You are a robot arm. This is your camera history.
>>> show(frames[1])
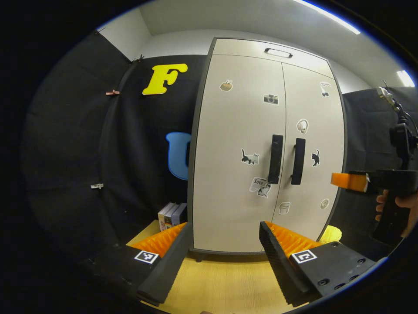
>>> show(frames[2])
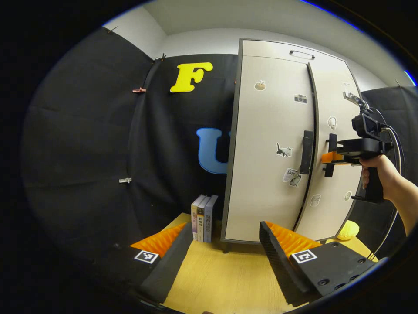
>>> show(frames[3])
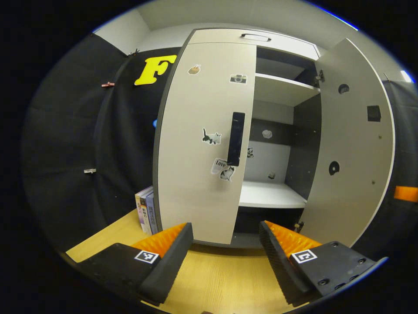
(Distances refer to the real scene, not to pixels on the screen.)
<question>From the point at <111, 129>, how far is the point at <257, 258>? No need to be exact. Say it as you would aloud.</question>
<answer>one hundred twenty-three centimetres</answer>
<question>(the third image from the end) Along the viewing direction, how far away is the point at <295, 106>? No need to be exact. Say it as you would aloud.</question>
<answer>thirty-five centimetres</answer>
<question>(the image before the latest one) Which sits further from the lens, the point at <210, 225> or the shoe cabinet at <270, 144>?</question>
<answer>the point at <210, 225></answer>
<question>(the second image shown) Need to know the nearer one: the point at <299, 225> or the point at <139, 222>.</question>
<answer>the point at <299, 225></answer>
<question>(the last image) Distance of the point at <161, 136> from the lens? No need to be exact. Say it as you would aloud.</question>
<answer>forty centimetres</answer>
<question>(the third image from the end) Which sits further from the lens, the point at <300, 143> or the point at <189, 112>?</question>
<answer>the point at <189, 112></answer>
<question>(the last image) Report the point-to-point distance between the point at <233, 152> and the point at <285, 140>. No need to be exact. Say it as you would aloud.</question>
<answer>forty-two centimetres</answer>
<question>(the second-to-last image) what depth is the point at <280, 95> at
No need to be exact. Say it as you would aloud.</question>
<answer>thirty-seven centimetres</answer>
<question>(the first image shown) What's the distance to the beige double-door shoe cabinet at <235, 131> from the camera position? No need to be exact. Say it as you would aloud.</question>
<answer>thirty-eight centimetres</answer>
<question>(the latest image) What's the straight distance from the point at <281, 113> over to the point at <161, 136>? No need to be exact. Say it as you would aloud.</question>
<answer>fifty-seven centimetres</answer>
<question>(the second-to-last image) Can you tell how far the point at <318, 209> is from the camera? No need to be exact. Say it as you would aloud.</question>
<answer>thirty-five centimetres</answer>
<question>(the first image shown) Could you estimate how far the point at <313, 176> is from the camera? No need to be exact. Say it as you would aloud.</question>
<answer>thirty-five centimetres</answer>
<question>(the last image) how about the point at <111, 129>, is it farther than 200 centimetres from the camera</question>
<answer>no</answer>
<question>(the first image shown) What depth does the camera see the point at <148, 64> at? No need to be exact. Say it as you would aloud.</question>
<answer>eighty-one centimetres</answer>
